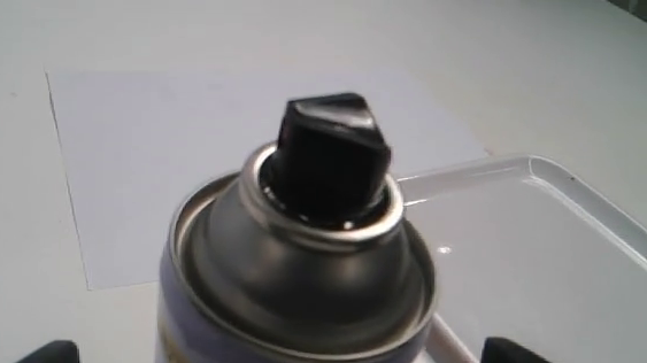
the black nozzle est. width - 2 centimetres
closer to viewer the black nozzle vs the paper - The black nozzle
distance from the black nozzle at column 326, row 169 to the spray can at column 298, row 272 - 2 centimetres
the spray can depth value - 10 centimetres
